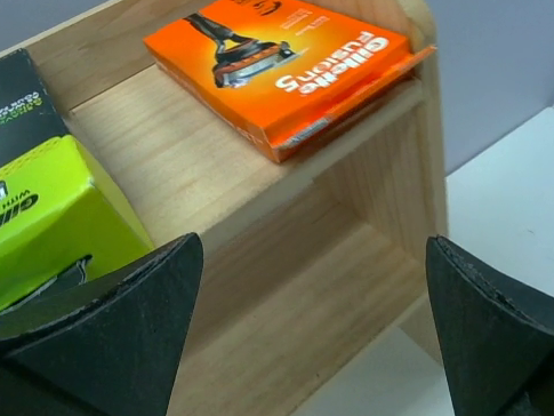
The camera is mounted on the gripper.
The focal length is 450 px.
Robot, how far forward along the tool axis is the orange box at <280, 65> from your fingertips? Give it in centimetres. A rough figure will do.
Roughly 14cm.
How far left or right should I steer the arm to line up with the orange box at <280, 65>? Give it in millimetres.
25mm left.
